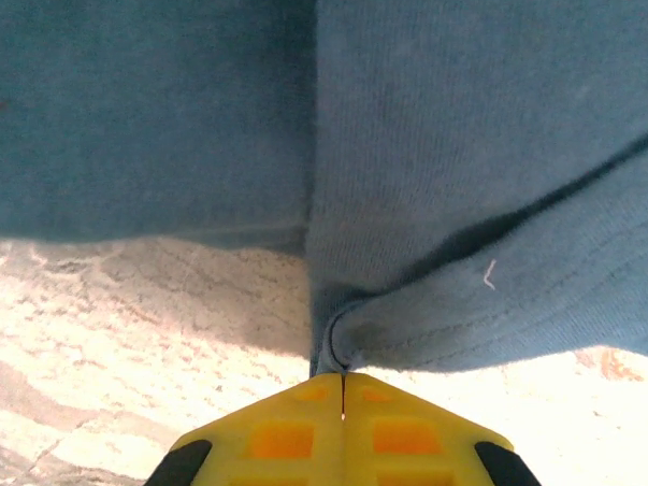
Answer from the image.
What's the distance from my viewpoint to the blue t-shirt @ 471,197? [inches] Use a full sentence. Measured from the camera, the blue t-shirt @ 471,197 is 2.7 inches away.
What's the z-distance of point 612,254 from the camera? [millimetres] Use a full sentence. In this image, the depth of point 612,254 is roughly 69 millimetres.
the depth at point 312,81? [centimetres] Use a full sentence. In camera coordinates, point 312,81 has a depth of 6.5 centimetres.
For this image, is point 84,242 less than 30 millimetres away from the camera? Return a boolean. False
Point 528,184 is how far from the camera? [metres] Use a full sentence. Measured from the camera, point 528,184 is 0.066 metres away.
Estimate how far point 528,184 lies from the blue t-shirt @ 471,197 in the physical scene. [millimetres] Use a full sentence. The Euclidean distance from the blue t-shirt @ 471,197 to point 528,184 measures 9 millimetres.
